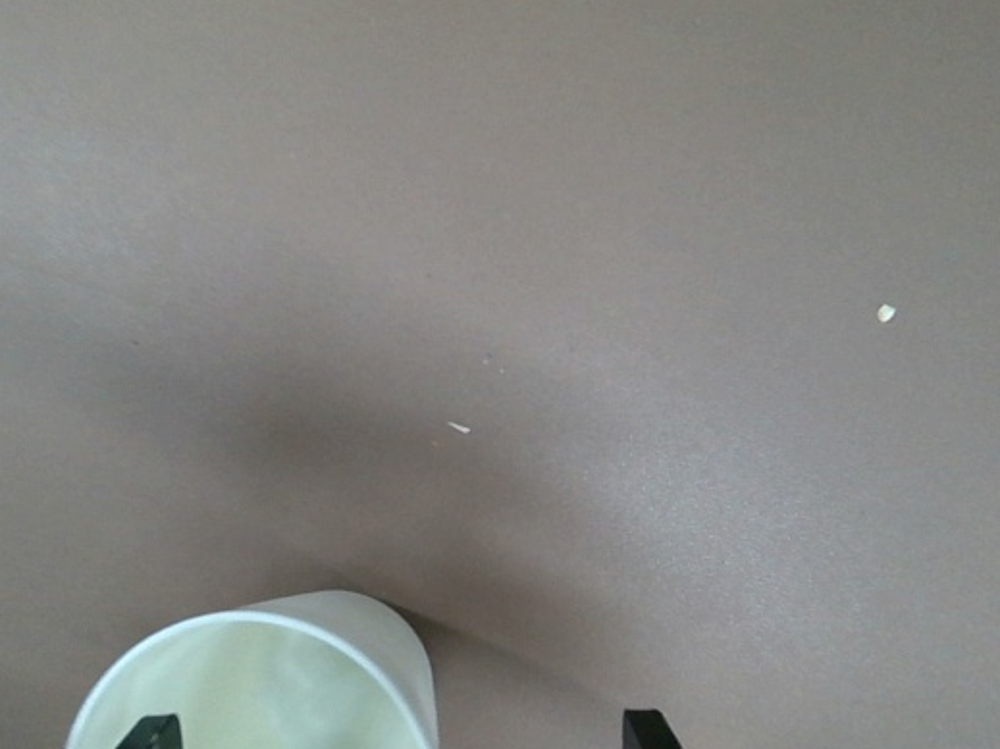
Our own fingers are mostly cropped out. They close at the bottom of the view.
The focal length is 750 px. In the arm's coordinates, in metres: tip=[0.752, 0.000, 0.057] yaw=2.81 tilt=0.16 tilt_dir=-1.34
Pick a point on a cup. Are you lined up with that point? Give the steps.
Cup: pixel (299, 696)
Where the gripper would land: (417, 690)
Error right in the picture ≈ -0.039 m
Error up in the picture ≈ -0.010 m
Picture right, in the arm's axes = (cos(yaw), sin(yaw)) = (cos(2.81), sin(2.81)) = (-0.946, 0.326)
Picture up, in the arm's axes = (-sin(yaw), cos(yaw)) = (-0.326, -0.946)
Move = error right · picture right + error up · picture up = -0.039 · (-0.946, 0.326) + (-0.010) · (-0.326, -0.946) = (0.040, -0.003) m
New position = tip + move = (0.752, 0.000) + (0.040, -0.003) = (0.792, -0.003) m
Length of the move = √(0.040² + (-0.003)²) = 0.040 m
Lined up (within 0.02 m)? 0.040 ≥ 0.02, so no
